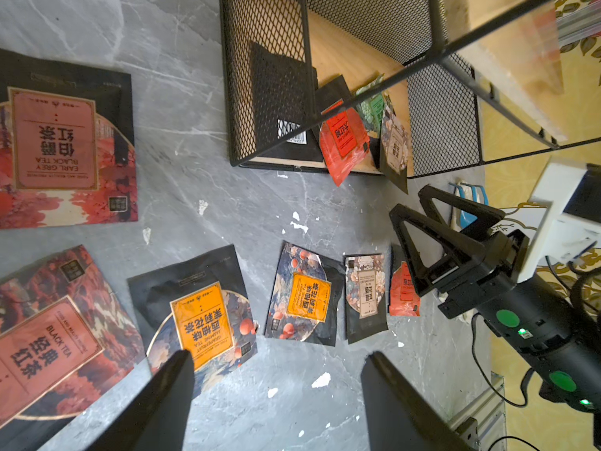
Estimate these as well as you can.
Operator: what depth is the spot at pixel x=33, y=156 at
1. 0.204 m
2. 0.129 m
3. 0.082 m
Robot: 2. 0.129 m
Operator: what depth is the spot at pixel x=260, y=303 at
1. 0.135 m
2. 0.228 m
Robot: 2. 0.228 m
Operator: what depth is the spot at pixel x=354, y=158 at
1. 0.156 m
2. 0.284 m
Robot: 2. 0.284 m
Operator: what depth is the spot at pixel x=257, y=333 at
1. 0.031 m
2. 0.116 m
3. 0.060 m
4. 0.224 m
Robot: 4. 0.224 m
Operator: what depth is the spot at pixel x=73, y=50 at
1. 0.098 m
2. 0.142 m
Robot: 2. 0.142 m
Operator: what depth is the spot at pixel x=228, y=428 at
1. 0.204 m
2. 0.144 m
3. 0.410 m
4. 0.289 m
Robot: 1. 0.204 m
